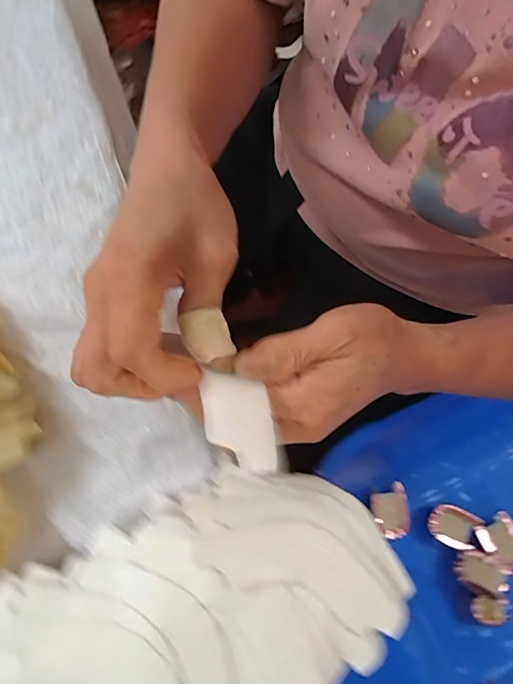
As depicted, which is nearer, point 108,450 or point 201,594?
point 201,594

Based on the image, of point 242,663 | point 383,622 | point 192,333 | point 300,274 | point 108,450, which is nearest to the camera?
point 192,333

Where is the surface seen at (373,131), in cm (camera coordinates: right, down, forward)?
(6.9, -12.4, 25.5)

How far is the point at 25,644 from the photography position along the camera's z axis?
217 mm

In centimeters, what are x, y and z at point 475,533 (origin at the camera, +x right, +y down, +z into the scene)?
(24.6, 21.5, 49.8)

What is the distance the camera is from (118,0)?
3.655 feet

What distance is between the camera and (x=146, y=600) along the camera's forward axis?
22.7 cm

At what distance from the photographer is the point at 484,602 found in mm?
476

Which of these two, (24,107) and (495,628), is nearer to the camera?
(24,107)

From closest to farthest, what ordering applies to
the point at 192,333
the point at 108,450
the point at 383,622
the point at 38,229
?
the point at 192,333, the point at 383,622, the point at 108,450, the point at 38,229

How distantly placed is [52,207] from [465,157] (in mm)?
271

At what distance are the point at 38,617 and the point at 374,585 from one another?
18.2 centimetres

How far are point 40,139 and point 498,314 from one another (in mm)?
349

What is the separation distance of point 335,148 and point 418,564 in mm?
455

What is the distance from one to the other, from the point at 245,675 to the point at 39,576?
0.390 feet

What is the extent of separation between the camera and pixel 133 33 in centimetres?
117.5

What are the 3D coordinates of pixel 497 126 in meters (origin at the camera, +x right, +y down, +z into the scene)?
(0.113, -0.101, 0.203)

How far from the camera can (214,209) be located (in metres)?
0.190

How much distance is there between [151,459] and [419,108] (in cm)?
25.6

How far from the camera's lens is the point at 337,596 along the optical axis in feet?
0.805

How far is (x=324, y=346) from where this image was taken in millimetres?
206

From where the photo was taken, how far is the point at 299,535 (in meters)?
0.252

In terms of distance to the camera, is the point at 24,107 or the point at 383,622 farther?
the point at 24,107
